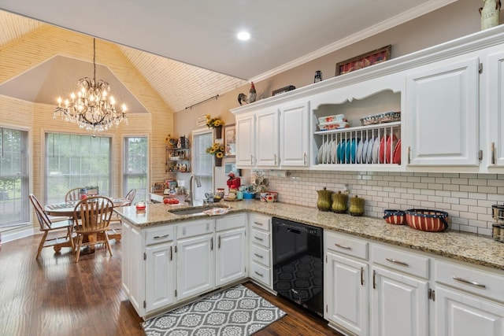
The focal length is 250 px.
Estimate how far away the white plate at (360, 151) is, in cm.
241.6
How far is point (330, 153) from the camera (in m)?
2.691
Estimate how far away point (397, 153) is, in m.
2.113
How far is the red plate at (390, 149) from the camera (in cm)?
218.9
